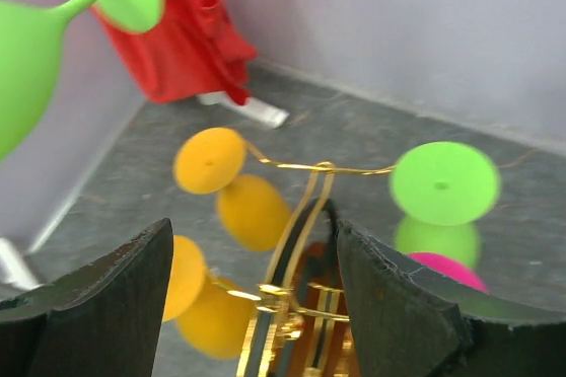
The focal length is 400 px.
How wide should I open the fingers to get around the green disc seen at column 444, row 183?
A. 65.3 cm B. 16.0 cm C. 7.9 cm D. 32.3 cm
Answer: C. 7.9 cm
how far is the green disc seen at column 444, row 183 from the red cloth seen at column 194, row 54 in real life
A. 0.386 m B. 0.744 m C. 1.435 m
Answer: A. 0.386 m
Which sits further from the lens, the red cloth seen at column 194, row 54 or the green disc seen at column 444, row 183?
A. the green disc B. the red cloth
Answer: B. the red cloth
